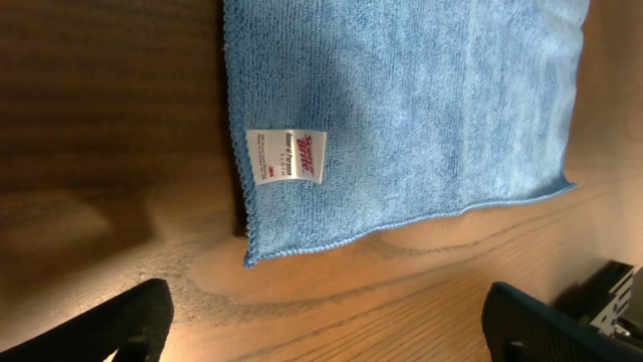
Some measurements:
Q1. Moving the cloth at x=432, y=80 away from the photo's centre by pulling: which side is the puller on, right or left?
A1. right

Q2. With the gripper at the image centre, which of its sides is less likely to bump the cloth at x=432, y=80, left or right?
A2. left

